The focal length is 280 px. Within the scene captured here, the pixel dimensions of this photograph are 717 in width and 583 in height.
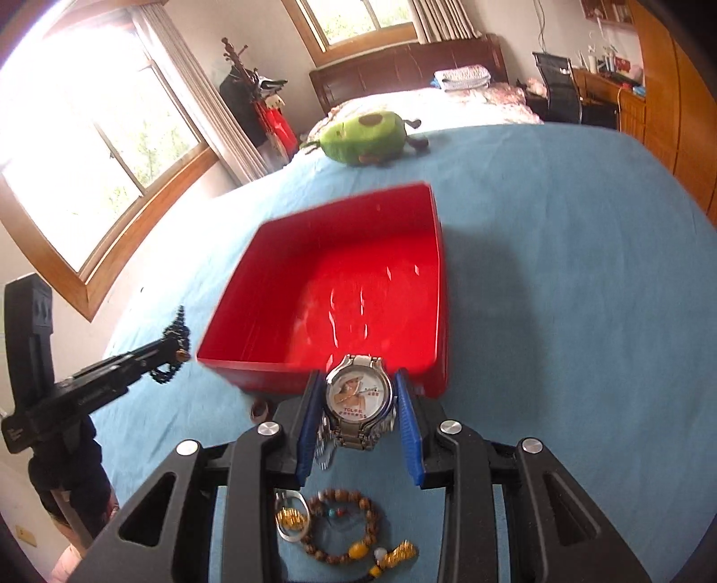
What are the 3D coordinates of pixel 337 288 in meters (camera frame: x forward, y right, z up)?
(0.344, -0.025, 0.023)

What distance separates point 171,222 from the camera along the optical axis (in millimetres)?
1405

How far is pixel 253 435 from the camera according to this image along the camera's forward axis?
0.070 meters

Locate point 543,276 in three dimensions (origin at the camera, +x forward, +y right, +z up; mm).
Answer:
(245, 198, 32)

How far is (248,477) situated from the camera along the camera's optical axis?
0.175 ft

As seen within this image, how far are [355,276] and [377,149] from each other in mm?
308

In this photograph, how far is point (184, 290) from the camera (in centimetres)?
51.6

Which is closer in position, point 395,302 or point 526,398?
point 526,398

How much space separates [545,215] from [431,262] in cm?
17.6

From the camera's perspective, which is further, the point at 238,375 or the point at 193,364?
the point at 193,364

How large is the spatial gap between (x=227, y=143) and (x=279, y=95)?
103.5 cm

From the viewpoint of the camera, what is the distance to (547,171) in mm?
335

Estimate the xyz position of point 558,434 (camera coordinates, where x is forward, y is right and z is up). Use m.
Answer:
(0.161, 0.162, -0.103)

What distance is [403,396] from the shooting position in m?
0.096

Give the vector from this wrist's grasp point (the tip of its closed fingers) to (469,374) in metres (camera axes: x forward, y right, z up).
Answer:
(0.094, 0.097, -0.023)

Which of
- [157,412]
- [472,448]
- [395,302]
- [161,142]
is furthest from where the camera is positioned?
[161,142]

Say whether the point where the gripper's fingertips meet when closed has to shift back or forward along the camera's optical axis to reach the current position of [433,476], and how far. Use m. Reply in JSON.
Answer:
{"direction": "back", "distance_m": 0.067}

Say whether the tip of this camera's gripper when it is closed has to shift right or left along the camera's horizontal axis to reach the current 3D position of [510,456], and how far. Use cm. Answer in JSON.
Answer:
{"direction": "right", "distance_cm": 4.5}

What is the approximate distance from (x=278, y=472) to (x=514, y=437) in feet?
0.643

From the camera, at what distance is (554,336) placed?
20.8 centimetres

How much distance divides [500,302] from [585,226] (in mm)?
180

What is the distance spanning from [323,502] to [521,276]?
29.4 cm

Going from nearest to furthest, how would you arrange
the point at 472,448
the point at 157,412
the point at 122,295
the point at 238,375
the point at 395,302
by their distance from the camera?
the point at 472,448 → the point at 238,375 → the point at 395,302 → the point at 157,412 → the point at 122,295

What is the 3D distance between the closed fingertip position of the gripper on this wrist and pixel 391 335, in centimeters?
15.1

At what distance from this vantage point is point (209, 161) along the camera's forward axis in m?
1.649

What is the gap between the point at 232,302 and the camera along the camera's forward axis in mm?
326

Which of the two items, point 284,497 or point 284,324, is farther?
point 284,324
